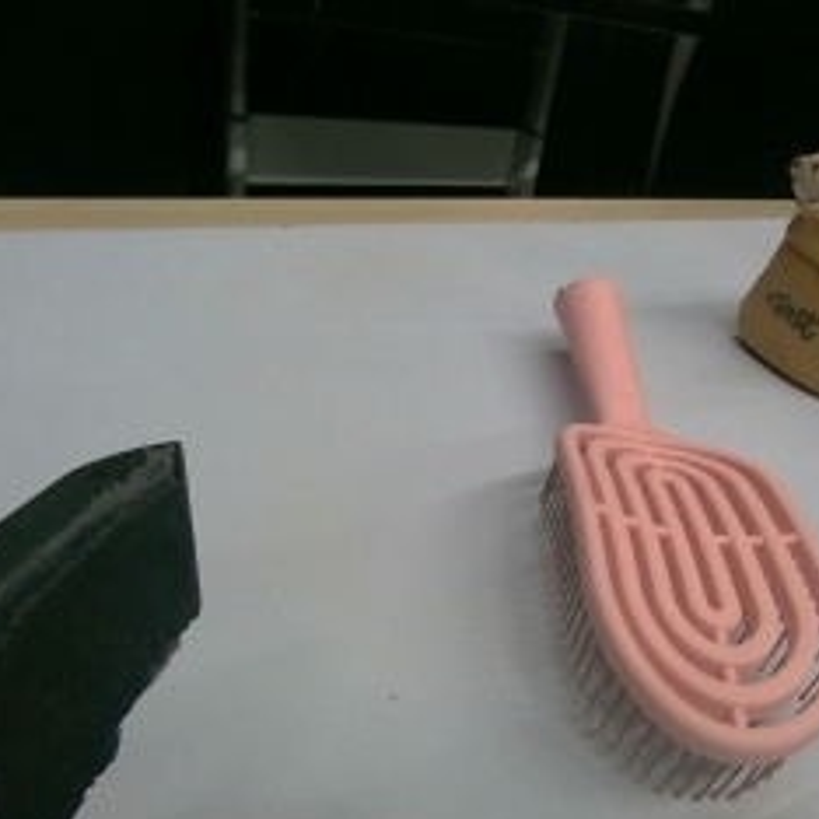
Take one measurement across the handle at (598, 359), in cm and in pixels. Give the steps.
Physical span ~ 2.3 cm
Edge pixels: (578, 366), (631, 348)
Span in the image = sqrt((631 - 578)**2 + (366 - 348)**2) = 56 px
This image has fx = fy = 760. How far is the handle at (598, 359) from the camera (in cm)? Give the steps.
Depth = focal length * physical span / span in the image = 760 * 2.3 / 56 = 31.2 cm
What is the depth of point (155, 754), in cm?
16.4
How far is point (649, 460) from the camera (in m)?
0.242
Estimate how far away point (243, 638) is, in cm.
19.3
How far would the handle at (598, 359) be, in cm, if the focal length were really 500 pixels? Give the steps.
Depth = focal length * physical span / span in the image = 500 * 2.3 / 56 = 20.5 cm
